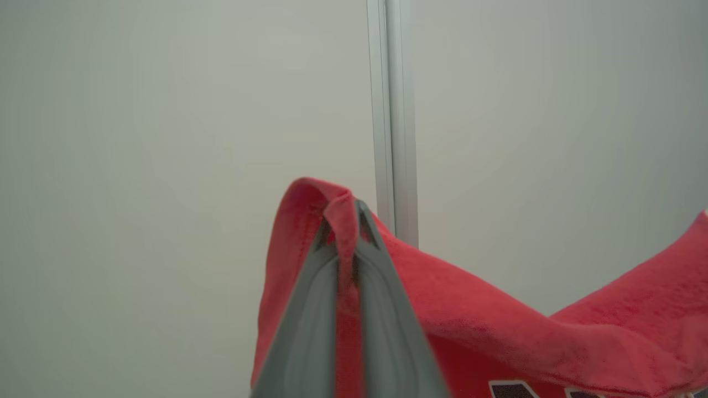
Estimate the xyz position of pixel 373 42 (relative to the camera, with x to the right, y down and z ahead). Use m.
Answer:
(0.029, -0.219, 0.398)

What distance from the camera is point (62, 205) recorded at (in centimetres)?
29.0

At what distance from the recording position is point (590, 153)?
504 millimetres

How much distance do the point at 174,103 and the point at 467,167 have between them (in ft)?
1.386

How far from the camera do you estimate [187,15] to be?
1.037 ft

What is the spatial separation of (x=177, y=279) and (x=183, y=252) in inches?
1.38

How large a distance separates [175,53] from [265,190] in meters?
0.196

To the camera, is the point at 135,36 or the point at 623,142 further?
the point at 623,142

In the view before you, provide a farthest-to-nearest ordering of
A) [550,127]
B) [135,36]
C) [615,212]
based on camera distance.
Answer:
[615,212] > [550,127] > [135,36]

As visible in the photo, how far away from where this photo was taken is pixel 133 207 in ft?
1.018

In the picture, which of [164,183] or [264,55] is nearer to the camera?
[164,183]

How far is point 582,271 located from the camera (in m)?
0.528

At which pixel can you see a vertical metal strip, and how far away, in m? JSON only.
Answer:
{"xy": [392, 110], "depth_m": 0.411}

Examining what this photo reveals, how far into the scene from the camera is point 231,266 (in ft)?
1.133

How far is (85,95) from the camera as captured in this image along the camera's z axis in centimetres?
29.6

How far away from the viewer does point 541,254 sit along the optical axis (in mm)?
492

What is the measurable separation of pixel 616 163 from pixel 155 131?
2.605ft

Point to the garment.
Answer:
(498, 325)

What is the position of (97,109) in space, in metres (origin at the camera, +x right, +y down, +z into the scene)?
(-0.298, -0.094, 0.299)
